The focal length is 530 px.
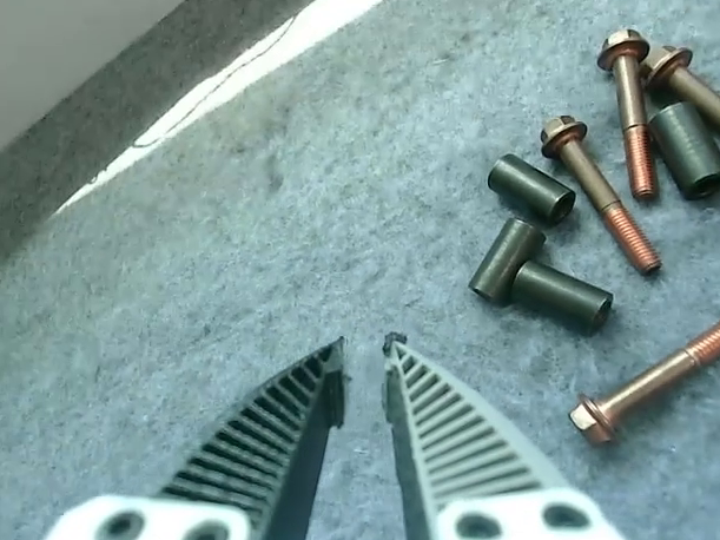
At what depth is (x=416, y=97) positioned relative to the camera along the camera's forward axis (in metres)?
0.286

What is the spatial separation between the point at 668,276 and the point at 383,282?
0.394 ft

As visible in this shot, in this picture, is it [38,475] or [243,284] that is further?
[38,475]

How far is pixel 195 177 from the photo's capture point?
35.1 cm

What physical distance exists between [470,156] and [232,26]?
0.229m

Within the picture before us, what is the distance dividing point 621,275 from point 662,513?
86mm

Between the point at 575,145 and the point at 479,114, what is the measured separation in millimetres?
57

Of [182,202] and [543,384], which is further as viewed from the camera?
[182,202]

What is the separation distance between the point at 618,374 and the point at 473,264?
74 mm

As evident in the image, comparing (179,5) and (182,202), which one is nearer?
(182,202)

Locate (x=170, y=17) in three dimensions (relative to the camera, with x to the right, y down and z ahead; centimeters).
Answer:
(-15.2, -20.3, 43.0)

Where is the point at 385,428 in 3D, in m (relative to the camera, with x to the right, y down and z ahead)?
(0.011, 0.070, 0.235)

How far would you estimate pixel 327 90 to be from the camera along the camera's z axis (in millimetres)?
320

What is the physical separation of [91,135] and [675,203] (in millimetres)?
412

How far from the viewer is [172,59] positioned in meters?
0.408

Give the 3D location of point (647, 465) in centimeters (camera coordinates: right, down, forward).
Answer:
(10.1, 6.9, 18.7)

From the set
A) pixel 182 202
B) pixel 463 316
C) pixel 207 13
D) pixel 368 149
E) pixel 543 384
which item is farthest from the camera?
pixel 207 13

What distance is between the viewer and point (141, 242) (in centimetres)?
35.5

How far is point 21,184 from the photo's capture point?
45.4cm

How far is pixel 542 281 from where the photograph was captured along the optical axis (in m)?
0.209

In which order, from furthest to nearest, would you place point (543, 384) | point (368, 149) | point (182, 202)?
point (182, 202) → point (368, 149) → point (543, 384)

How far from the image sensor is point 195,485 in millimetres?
86

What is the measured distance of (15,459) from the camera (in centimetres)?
34.4
